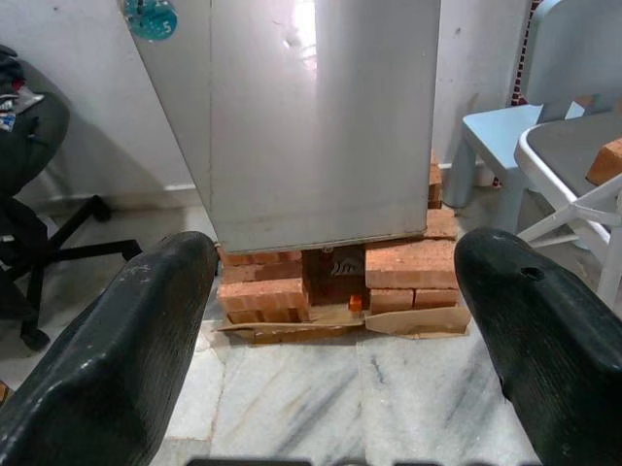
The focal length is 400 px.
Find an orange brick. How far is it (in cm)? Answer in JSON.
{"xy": [383, 300], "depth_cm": 86.3}
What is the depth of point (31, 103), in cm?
103.6
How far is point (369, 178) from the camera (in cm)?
74.0
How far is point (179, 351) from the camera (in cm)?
7.9
